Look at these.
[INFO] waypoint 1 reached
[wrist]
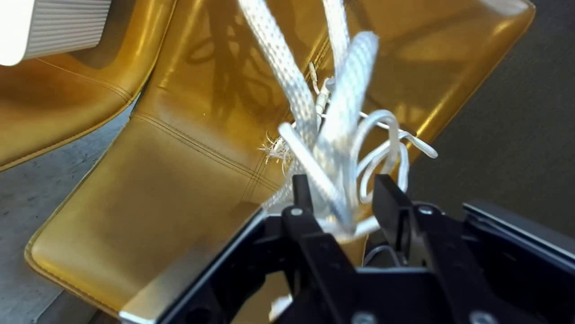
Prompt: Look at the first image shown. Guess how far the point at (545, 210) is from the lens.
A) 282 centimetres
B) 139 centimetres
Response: B

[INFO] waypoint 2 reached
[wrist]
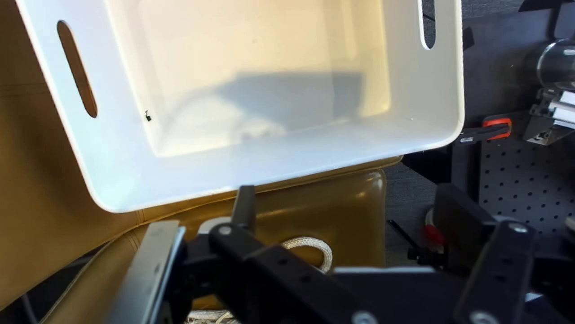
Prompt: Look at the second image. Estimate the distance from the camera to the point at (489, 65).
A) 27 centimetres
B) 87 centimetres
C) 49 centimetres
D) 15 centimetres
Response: C

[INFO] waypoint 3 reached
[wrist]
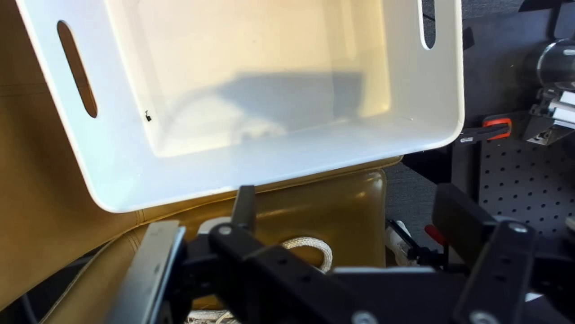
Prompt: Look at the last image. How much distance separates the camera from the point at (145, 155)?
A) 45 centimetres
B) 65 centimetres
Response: A

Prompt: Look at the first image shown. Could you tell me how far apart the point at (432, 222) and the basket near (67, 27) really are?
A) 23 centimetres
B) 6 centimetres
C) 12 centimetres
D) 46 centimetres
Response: D

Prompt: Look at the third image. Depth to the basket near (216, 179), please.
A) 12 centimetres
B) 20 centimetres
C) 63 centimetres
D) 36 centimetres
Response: D

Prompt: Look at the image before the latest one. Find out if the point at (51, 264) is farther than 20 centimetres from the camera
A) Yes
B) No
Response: A

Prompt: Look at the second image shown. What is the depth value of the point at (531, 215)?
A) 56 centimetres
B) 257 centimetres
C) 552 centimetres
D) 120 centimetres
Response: A

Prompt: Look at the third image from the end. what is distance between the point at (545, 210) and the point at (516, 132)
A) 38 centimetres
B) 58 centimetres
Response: A

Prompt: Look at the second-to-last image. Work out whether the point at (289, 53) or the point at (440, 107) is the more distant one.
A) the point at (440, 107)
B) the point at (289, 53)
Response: B

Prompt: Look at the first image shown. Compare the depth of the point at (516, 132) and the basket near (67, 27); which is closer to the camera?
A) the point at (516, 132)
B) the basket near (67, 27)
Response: B

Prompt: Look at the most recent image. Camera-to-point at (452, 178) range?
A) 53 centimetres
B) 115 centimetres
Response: A

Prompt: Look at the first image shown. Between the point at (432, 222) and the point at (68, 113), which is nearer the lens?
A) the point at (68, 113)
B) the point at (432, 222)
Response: B

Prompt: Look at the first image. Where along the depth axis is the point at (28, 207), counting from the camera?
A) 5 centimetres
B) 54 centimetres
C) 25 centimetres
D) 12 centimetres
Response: B

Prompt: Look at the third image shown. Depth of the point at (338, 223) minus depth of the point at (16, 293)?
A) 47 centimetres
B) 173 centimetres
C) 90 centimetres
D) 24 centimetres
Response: D

